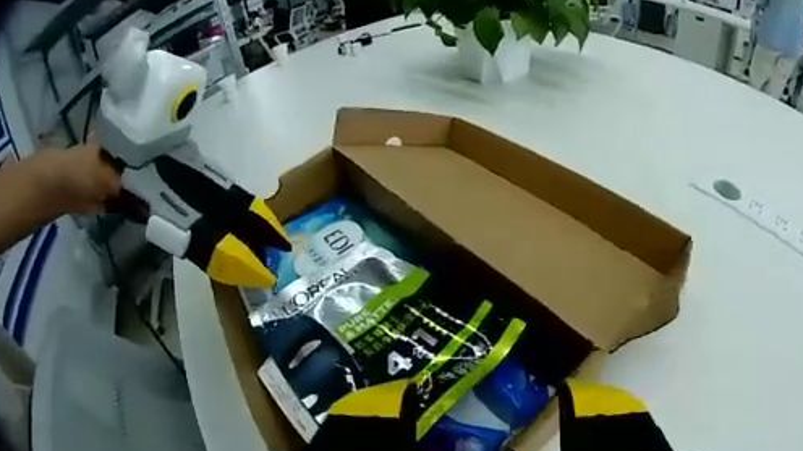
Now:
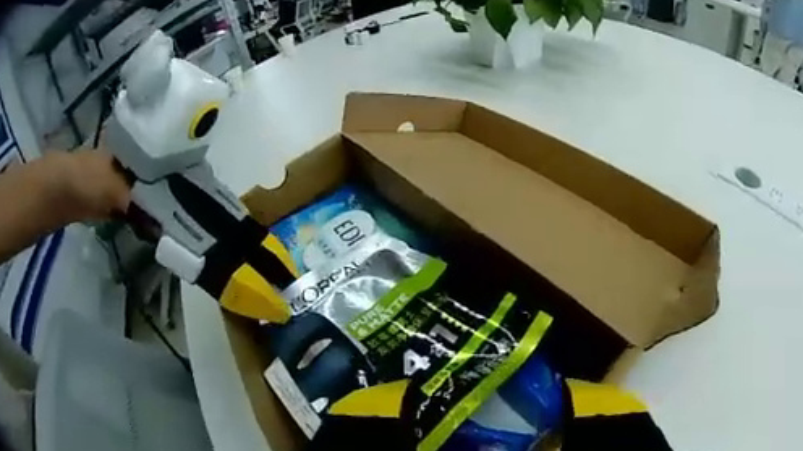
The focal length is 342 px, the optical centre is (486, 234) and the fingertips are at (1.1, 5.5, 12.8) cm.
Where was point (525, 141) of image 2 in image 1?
[508, 156]
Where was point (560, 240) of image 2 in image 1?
[536, 251]
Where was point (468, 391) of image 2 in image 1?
[445, 390]
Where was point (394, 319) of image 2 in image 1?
[379, 323]
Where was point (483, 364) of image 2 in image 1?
[460, 366]
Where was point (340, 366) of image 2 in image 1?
[329, 365]
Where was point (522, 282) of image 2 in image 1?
[498, 290]
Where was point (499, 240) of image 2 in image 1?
[478, 251]
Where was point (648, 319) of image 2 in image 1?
[615, 324]
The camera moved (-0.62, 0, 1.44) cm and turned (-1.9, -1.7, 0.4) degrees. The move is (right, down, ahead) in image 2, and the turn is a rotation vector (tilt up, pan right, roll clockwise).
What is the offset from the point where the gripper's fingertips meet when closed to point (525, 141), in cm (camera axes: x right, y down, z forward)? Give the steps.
In image 1: (508, 156)
Lens distortion: small
Corrected for the turn = (508, 156) rotated by (1.9, 1.7, -0.4) degrees = (518, 144)
Parallax in x = 518 - 525 = -7 px, too small to triangulate
Depth by eye ≈ 33.1 cm
Right of the camera ≈ 3.9 cm
Down from the camera ≈ -9.3 cm
From the fingertips = (right, down, depth) - fingertips = (3.9, -9.3, 33.1) - (1.1, 5.5, 12.8) = (2.8, -14.8, 20.3) cm
Is that point where the fingertips would close? no
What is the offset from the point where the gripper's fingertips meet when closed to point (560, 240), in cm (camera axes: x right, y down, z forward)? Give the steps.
In image 1: (536, 251)
Lens distortion: small
Corrected for the turn = (536, 251) rotated by (1.9, 1.7, -0.4) degrees = (546, 239)
Parallax in x = 546 - 560 = -14 px
Pixels from centre = 546 - 486 = 60 px
Depth = (focal length * move right - pixels from centre * move ahead) / parallax = (342 * (-0.62) - 60 * 1.44) / (-14) = (-212.04 - 86.4) / (-14) = -298.44 / (-14) = 21.3 cm
Right of the camera = (x - centre x) * depth / focal length = (560 - 486) * 21.3 / 342 = 4.6 cm
Down from the camera = (y - centre y) * depth / focal length = (240 - 234) * 21.3 / 342 = 0.4 cm
From the fingertips = (right, down, depth) - fingertips = (4.6, 0.4, 21.3) - (1.1, 5.5, 12.8) = (3.5, -5.1, 8.5) cm
Is that point where the fingertips would close? no
